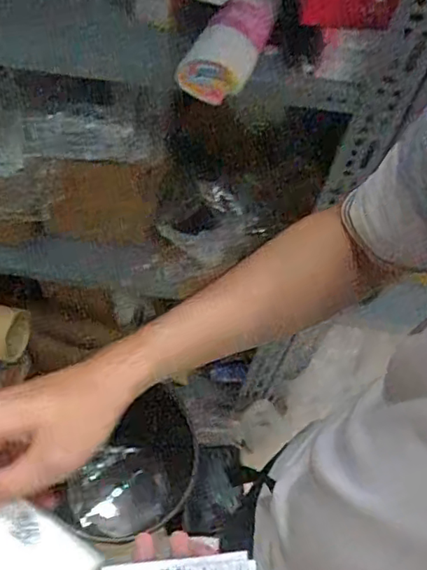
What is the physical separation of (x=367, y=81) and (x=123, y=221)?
0.55 m

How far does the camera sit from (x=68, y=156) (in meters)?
0.92

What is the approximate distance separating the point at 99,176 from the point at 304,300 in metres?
0.61

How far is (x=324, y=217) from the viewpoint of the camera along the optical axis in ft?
1.59

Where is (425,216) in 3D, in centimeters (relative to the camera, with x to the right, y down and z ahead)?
(14.6, -4.8, 40.3)

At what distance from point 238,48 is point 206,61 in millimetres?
44

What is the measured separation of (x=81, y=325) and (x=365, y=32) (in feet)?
2.35

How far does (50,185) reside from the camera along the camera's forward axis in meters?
0.95

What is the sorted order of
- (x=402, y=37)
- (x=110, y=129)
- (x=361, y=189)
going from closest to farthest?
(x=361, y=189) < (x=402, y=37) < (x=110, y=129)

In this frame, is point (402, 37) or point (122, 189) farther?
point (122, 189)

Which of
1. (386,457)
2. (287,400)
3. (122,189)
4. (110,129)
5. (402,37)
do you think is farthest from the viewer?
(287,400)

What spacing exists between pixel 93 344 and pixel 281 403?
0.56 m

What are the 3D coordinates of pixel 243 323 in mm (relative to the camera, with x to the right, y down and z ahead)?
(23, 30, 449)

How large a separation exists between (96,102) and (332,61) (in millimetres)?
381

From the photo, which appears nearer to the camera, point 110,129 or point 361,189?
point 361,189

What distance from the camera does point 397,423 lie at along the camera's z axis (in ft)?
1.31

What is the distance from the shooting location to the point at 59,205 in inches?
38.95

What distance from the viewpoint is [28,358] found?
1.03m

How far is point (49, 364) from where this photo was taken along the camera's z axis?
106.3 centimetres

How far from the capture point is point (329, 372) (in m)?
1.37

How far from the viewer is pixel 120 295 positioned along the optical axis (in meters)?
1.10

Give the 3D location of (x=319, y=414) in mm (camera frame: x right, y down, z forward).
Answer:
(249, 308, 1384)

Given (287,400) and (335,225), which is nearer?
(335,225)
